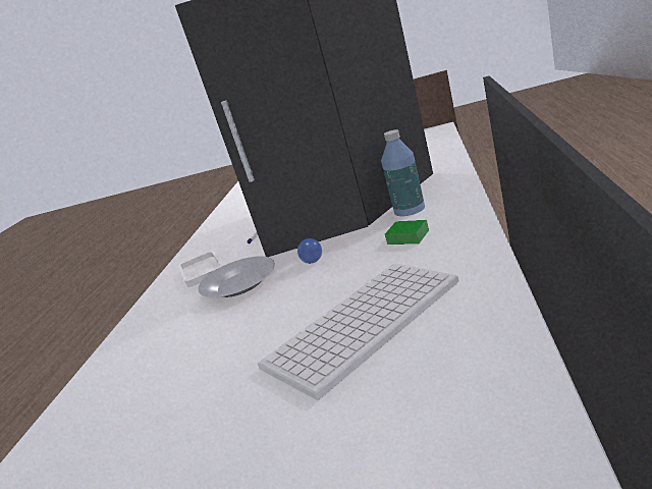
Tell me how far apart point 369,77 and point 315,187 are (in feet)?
0.850

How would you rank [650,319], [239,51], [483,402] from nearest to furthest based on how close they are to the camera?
[483,402]
[650,319]
[239,51]

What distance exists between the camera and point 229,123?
985mm

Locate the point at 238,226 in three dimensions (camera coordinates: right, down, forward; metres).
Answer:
(-0.225, -0.046, 1.379)

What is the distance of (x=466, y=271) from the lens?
845 mm

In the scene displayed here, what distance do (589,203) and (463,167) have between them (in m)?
0.529

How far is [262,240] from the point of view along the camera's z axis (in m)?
1.112

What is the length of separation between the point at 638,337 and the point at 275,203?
673mm

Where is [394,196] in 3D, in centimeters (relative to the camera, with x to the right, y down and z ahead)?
(14.4, -10.1, 111.5)

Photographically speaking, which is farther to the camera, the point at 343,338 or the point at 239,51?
the point at 239,51

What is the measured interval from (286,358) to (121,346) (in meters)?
0.370

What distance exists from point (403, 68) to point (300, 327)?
2.230 feet

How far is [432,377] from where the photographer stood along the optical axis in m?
0.640

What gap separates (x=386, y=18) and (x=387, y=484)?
0.956 m

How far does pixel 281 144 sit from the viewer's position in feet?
3.419

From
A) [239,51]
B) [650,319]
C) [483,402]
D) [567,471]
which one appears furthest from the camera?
[239,51]

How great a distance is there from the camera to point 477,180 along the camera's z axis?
1194 millimetres

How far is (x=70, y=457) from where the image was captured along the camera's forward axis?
696 mm

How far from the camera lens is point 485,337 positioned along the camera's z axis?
2.232 feet

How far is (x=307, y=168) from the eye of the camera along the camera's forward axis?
1.065m

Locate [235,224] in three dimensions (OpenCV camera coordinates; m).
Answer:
(-0.237, -0.052, 1.401)

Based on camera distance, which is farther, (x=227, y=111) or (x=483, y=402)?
(x=227, y=111)

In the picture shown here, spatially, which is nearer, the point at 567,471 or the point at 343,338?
the point at 567,471
